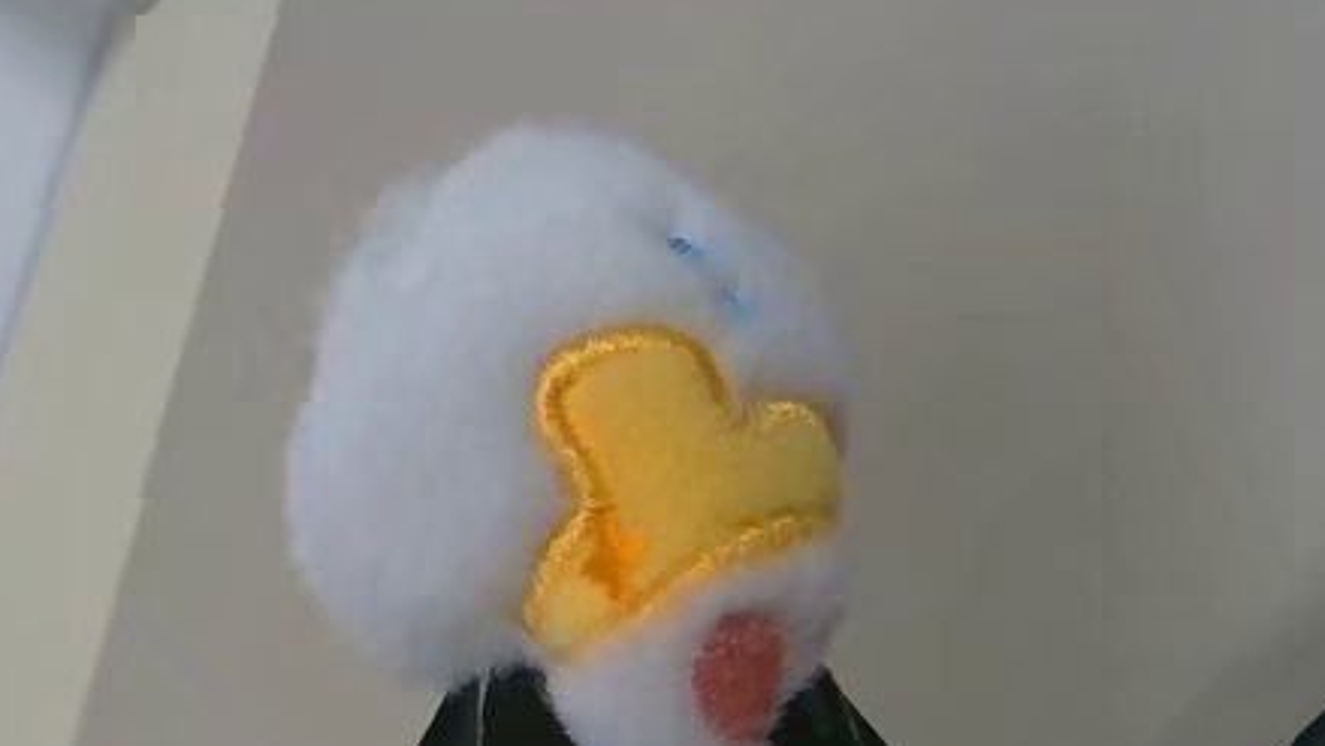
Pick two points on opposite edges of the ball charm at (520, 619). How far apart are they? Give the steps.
True span: about 3.5 cm
Endpoints: (304, 574), (809, 680)
Span in pixels = sqrt((809 - 304)^2 + (680 - 574)^2) = 516 px
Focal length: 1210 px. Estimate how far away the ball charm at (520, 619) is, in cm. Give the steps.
Distance from the camera = focal length * true span / span in pixels = 1210 * 3.5 / 516 = 8.2 cm
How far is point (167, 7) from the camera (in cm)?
64.6
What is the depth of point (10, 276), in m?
0.633
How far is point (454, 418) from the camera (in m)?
0.077
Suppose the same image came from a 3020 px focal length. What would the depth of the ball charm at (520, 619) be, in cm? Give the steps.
Distance from the camera = focal length * true span / span in pixels = 3020 * 3.5 / 516 = 20.5 cm
